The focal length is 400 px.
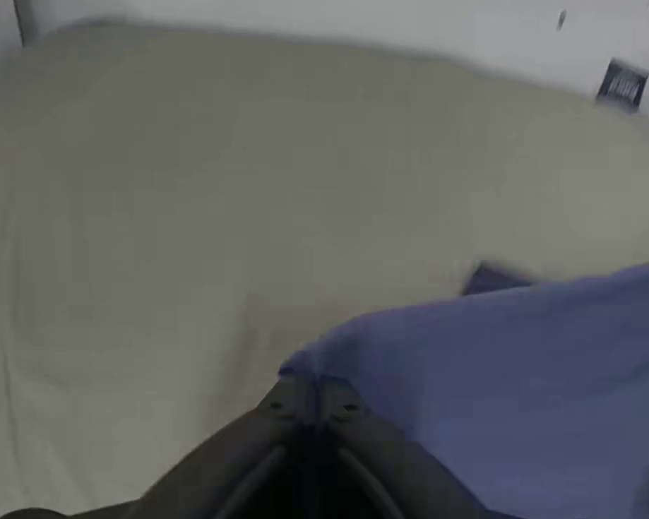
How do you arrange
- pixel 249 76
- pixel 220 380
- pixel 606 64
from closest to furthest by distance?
pixel 220 380, pixel 249 76, pixel 606 64

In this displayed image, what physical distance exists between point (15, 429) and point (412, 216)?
19.18 inches

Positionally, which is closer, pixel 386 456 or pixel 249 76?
pixel 386 456

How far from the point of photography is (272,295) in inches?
15.36

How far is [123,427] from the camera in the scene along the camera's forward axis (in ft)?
0.94

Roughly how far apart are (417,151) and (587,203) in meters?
0.31

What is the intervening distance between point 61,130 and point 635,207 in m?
1.00

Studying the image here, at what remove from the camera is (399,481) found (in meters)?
0.07

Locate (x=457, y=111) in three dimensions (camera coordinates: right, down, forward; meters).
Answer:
(0.263, -0.286, 0.720)

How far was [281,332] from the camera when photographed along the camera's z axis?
1.202 feet

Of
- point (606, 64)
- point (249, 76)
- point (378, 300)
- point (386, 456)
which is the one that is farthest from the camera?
point (606, 64)

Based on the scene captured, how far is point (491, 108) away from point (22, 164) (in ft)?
2.86

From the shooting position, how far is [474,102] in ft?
2.52

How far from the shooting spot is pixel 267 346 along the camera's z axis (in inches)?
14.01

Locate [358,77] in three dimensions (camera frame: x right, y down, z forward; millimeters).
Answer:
(72, -376, 770)

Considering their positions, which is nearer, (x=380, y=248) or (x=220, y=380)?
(x=220, y=380)

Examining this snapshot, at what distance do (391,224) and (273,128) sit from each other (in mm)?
248

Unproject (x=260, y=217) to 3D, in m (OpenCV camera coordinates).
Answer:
(-0.073, -0.048, 0.455)

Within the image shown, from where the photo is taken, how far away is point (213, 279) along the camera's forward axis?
392 mm

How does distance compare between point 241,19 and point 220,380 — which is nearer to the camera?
point 220,380

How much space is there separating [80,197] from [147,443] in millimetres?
317

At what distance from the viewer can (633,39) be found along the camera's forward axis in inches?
33.25

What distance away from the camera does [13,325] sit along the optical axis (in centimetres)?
31.8
